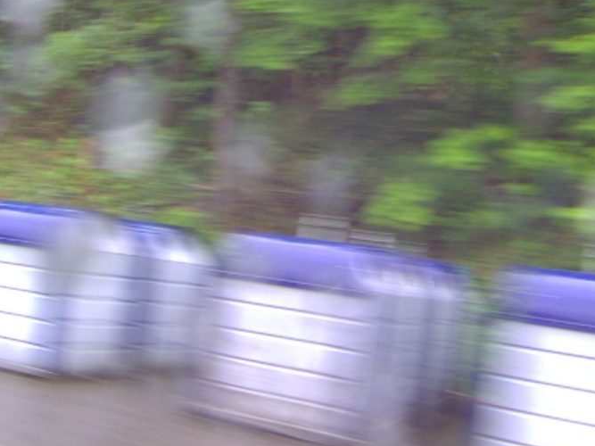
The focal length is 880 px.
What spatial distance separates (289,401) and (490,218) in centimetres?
835

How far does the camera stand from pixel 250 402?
762 centimetres

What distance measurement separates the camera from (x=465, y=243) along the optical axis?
598 inches

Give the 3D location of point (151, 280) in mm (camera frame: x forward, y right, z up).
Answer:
(9704, -1583, -608)

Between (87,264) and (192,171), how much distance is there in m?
11.5

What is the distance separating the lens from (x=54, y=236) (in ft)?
29.2

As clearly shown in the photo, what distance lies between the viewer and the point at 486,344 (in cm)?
1276

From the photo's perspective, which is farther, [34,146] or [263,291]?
[34,146]

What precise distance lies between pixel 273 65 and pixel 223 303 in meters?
6.54

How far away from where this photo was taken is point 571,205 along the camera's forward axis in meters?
13.4

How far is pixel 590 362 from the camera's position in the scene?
6422 millimetres

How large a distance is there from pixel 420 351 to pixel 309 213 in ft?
31.5

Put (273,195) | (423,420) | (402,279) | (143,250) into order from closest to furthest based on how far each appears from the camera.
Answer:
(402,279) → (423,420) → (143,250) → (273,195)

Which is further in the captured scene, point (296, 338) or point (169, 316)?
point (169, 316)

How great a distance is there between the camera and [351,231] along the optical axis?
15.6 m

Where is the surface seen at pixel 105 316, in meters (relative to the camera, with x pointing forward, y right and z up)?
(9.23, -1.97, -0.93)

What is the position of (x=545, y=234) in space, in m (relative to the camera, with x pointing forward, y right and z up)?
(15.18, 4.35, -0.19)

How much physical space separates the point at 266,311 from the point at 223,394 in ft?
2.64

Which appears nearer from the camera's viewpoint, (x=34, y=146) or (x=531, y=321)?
(x=531, y=321)

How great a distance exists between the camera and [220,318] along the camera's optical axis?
7.80 m

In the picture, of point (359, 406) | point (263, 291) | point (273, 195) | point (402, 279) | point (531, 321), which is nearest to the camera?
point (531, 321)

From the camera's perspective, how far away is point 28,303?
881 centimetres

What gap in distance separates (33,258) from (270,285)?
8.66ft
